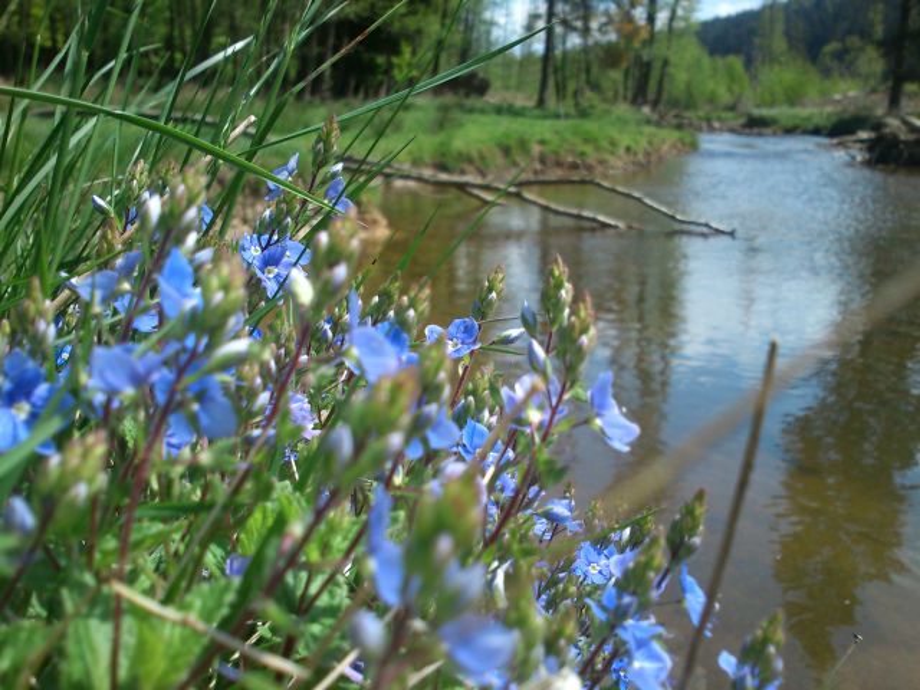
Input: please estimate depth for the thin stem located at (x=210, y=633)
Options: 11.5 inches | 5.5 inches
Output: 11.5 inches
